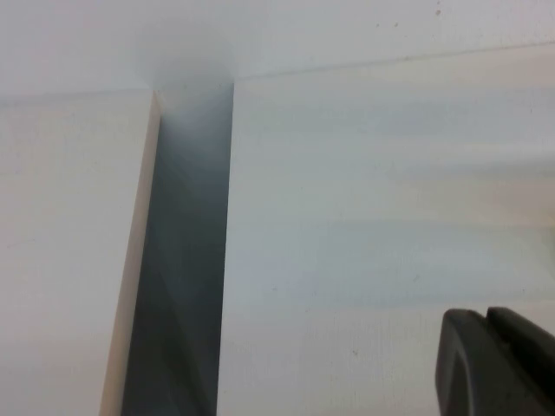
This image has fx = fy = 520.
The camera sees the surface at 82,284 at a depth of 37.5cm.
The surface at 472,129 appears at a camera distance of 47.1cm.
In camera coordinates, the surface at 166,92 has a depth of 63.4cm.
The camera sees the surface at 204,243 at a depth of 79.0cm.
